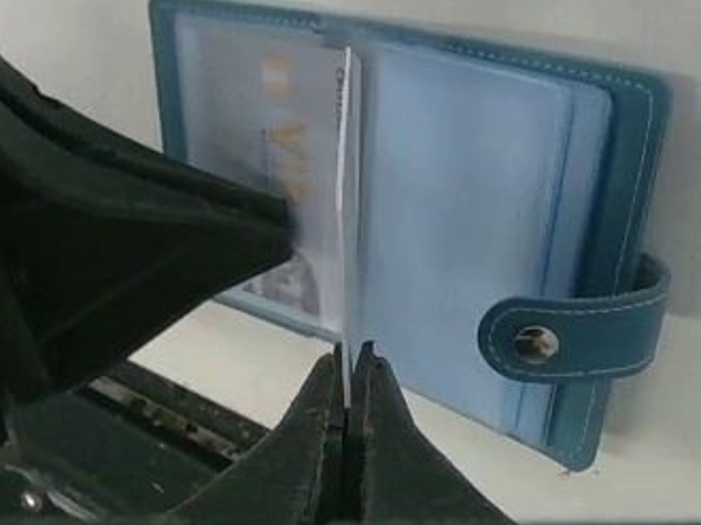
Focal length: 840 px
Question: What's the as-the-crow-flies distance from the point at [357, 109] to the point at [546, 483]? Answer in centimetres.
Answer: ~12.2 cm

Question: Where in the image can you see a credit card?
Answer: [343, 183]

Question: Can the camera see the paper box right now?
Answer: no

Question: Determine whether the point at [364, 79] is positioned at a distance of less than 10 cm from the camera.
Answer: no

